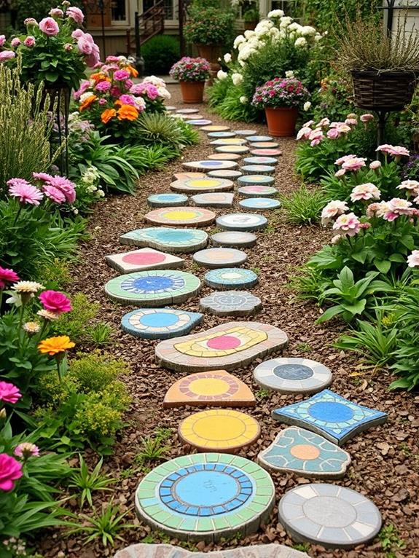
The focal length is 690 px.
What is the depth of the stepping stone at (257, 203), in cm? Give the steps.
Endpoints: (238, 203), (281, 203)
Actual size ≈ 36.4 cm
Apparent size = 281 − 238 = 43 px
Distance from the camera = focal length × actual size / apparent size = 690 × 36.4 / 43 = 584.1 cm
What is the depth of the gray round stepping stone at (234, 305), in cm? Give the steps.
Endpoints: (199, 304), (261, 302)
Actual size ≈ 36.2 cm
Apparent size = √((261 − 199)² + (304 − 302)²) = 62 px
Distance from the camera = focal length × actual size / apparent size = 690 × 36.2 / 62 = 402.9 cm
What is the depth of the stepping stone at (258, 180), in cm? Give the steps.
Endpoints: (237, 180), (274, 180)
Actual size ≈ 36.2 cm
Apparent size = 274 − 237 = 37 px
Distance from the camera = focal length × actual size / apparent size = 690 × 36.2 / 37 = 675.1 cm
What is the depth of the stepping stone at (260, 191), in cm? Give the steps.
Endpoints: (237, 191), (277, 191)
Actual size ≈ 36.6 cm
Apparent size = 277 − 237 = 40 px
Distance from the camera = focal length × actual size / apparent size = 690 × 36.6 / 40 = 631.4 cm
